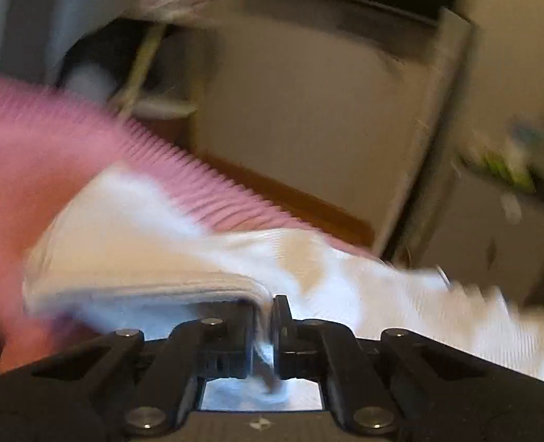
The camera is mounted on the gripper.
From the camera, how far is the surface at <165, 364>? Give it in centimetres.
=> 7.4 centimetres.
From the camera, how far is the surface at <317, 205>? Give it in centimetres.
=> 172.1 centimetres.
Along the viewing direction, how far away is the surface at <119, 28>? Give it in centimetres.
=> 158.3 centimetres.
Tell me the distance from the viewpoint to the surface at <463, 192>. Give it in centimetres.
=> 103.6 centimetres.
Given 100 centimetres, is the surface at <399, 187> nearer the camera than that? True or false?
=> False.
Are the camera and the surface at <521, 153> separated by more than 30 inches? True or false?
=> True.
